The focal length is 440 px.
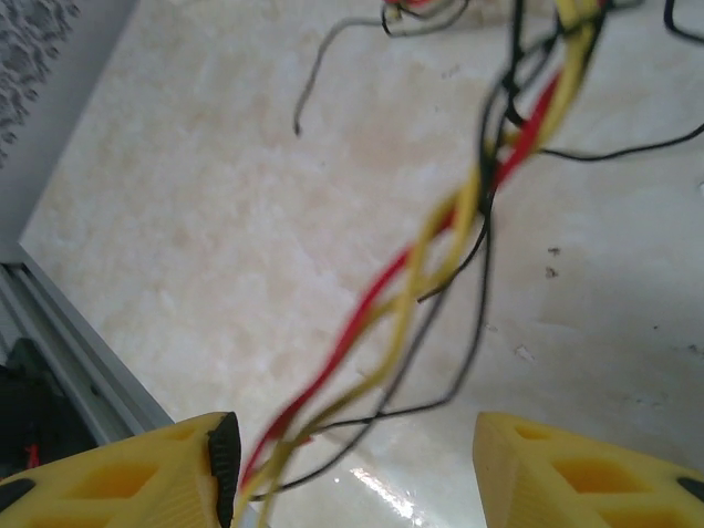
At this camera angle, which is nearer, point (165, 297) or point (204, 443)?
point (204, 443)

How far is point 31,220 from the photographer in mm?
518

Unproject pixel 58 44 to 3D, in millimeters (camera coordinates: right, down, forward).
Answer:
(-368, -274, 544)

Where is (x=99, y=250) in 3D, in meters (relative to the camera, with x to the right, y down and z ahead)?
(-0.226, -0.012, 0.387)

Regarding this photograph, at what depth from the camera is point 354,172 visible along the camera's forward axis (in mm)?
235

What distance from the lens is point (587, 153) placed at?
16.7 cm

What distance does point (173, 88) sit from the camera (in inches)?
15.82

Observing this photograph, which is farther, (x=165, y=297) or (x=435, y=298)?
(x=165, y=297)

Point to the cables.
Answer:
(442,237)

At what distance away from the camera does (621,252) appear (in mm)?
150

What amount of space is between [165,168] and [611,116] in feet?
1.054

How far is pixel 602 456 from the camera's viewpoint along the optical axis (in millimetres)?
70

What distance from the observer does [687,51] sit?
0.158 meters

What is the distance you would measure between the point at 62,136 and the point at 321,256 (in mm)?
527

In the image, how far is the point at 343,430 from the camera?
0.191 meters

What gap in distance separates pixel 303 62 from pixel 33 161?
1.517ft

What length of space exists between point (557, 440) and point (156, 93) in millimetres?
456

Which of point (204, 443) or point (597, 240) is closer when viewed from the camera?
point (204, 443)
